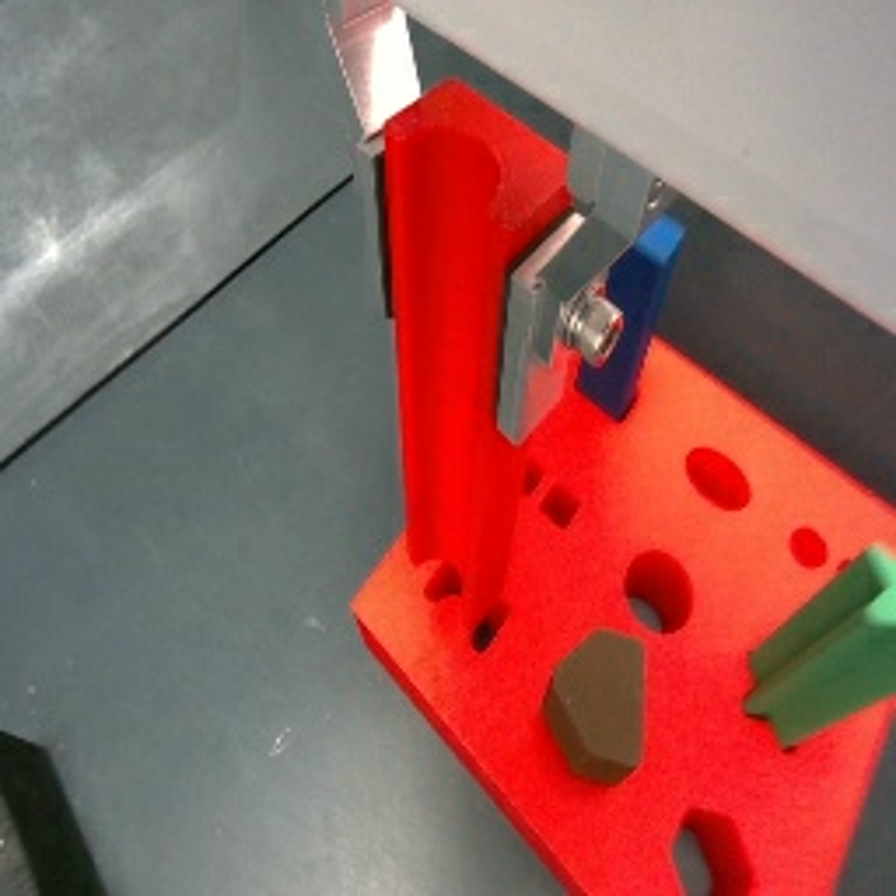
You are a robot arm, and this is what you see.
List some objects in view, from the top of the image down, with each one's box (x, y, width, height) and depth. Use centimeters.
red board with holes: [354, 343, 542, 553]; 30.5 cm
green plastic peg: [746, 546, 150, 200]; 20.5 cm
brown hexagonal peg: [542, 630, 106, 154]; 22.0 cm

